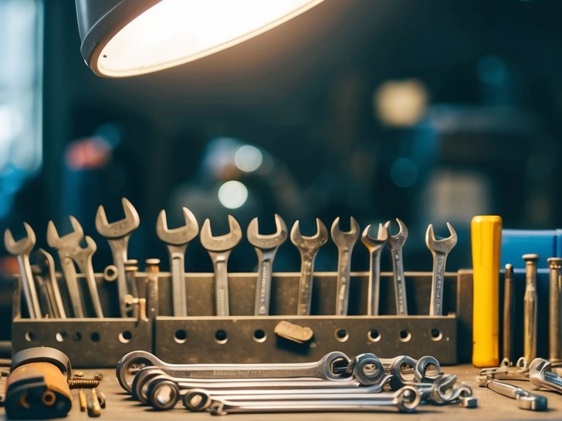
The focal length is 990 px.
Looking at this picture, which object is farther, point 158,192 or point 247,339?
point 158,192

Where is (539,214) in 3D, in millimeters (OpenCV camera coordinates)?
(1455, 23, 5543)

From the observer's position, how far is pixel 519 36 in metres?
7.07

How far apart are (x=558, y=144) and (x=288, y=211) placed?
86.9 inches

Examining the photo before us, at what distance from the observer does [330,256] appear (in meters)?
5.11

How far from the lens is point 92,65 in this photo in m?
1.38

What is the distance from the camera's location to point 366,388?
54.6 inches

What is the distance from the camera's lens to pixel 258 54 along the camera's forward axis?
22.0ft

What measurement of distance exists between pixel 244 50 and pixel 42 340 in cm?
522

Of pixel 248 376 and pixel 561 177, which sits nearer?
pixel 248 376

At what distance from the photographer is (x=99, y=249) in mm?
3758

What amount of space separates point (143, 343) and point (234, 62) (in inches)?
207

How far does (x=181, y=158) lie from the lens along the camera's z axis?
6.32 metres

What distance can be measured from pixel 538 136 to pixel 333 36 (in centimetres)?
193

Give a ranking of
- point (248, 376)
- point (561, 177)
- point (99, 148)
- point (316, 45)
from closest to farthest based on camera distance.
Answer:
1. point (248, 376)
2. point (99, 148)
3. point (561, 177)
4. point (316, 45)

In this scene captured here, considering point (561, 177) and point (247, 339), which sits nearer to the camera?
point (247, 339)

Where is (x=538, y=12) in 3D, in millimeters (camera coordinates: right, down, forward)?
(1844, -1419, 7083)

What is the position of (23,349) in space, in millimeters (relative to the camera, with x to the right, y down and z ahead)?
(-397, 215, 1553)

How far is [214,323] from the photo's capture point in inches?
60.6

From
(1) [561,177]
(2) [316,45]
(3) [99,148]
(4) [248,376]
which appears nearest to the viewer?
(4) [248,376]

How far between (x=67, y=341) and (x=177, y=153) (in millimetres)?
4832

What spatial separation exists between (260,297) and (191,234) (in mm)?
151

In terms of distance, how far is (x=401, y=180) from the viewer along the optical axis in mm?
5845
